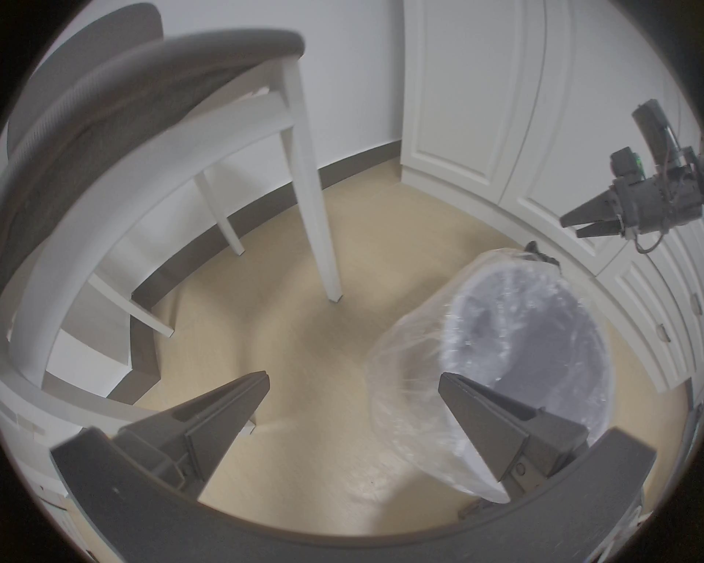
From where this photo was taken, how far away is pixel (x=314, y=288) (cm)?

46.5 cm from the camera.

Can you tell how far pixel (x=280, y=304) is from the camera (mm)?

The camera is 446 mm from pixel (x=280, y=304).

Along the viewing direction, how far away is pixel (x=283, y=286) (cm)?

Pixel (x=283, y=286) sits about 47.6 cm away.

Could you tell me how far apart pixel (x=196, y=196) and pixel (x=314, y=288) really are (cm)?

approx 44.9 cm

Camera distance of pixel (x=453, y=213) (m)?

Its depth is about 0.610 m.

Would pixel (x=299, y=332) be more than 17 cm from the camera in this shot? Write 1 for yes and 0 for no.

1

